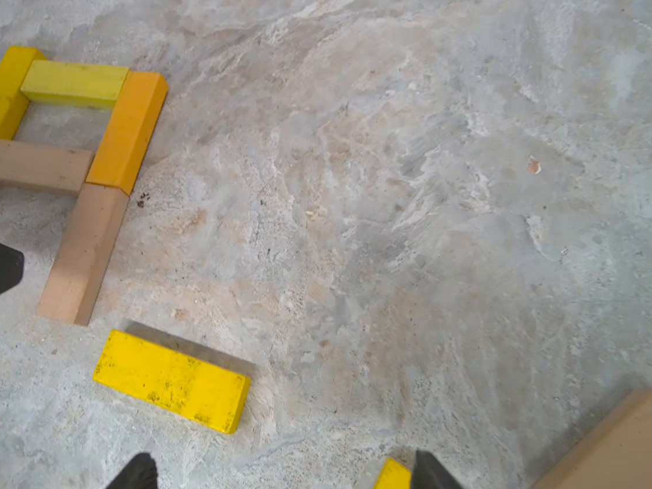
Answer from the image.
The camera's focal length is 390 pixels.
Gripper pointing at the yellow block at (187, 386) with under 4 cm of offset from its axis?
No.

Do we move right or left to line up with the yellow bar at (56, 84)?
Left.

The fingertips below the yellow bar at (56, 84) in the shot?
Yes.

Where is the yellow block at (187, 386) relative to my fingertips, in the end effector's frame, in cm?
5.4 cm to the left, 8.1 cm down and 10.7 cm forward.

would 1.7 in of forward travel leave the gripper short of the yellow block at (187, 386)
Yes.

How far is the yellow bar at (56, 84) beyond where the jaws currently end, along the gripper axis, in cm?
27.7 cm.

